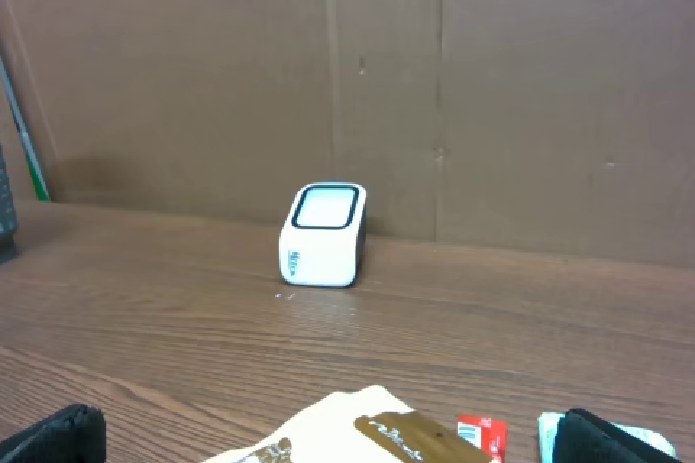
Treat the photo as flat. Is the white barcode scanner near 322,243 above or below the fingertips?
In the photo, the white barcode scanner near 322,243 is above the fingertips.
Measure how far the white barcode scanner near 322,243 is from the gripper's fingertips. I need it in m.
I estimate 0.434 m.
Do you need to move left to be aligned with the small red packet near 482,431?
No
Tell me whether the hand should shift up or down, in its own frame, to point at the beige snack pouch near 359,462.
Move the gripper down.
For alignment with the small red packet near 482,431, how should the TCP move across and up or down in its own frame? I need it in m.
Go 0.104 m right and 0.175 m down.
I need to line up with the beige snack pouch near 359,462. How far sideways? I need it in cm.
1.6 cm right.
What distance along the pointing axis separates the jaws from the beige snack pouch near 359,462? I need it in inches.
Roughly 5.3 in.
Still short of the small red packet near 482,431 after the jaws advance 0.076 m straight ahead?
Yes
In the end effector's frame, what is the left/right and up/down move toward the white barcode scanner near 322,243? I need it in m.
It's 0.014 m left and 0.132 m down.
